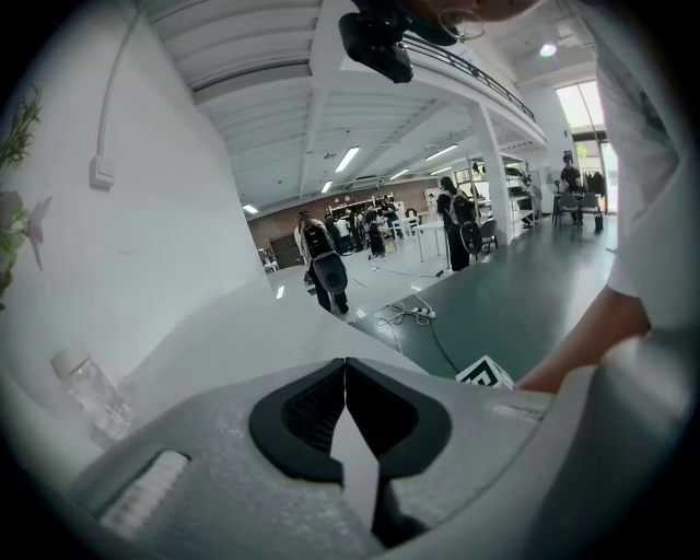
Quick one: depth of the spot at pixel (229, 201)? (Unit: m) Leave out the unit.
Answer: 1.54
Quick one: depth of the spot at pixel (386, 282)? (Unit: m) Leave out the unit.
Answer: 3.07
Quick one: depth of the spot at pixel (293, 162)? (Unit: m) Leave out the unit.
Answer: 3.31
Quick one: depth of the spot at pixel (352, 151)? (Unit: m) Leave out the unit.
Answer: 2.82
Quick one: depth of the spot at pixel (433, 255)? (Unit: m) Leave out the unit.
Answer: 3.67
